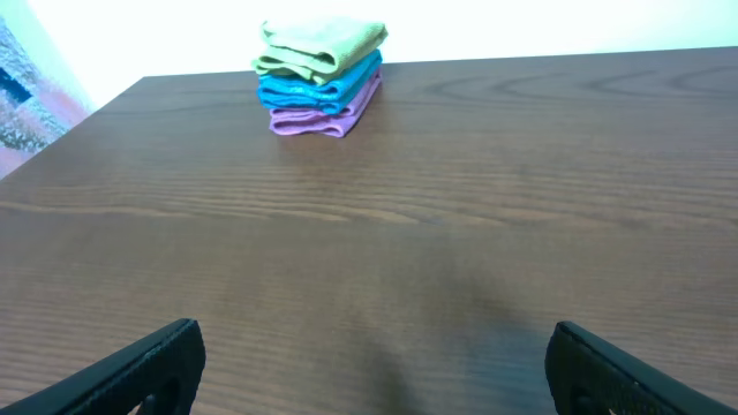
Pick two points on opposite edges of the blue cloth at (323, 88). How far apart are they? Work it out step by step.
Actual size: about 13.1 cm
Edges: (262, 103), (367, 79)
Size in the image = sqrt((367 - 262)^2 + (103 - 79)^2) = 108 px
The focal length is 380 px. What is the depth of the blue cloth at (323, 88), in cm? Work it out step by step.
Depth = focal length * actual size / size in the image = 380 * 13.1 / 108 = 46.1 cm
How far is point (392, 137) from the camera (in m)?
0.432
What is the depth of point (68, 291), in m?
0.312
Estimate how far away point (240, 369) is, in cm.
24.6
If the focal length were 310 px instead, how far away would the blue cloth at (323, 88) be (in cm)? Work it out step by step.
Depth = focal length * actual size / size in the image = 310 * 13.1 / 108 = 37.6 cm
